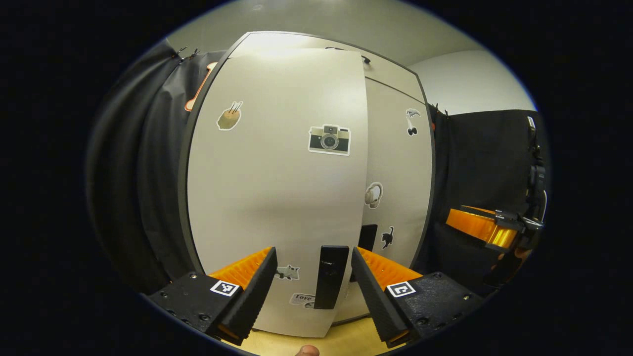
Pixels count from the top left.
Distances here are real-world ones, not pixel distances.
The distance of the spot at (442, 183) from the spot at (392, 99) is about eight hundred eighty-five millimetres.
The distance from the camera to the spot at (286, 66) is one hundred eighty-one millimetres.
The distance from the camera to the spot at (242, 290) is sixty-four millimetres.
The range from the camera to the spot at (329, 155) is one hundred eighty-seven millimetres.
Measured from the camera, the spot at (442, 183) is eight hundred three millimetres away.
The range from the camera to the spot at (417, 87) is three hundred three millimetres.
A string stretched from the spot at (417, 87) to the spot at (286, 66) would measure three hundred sixty-six millimetres.
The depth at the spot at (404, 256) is two hundred ninety-four millimetres.
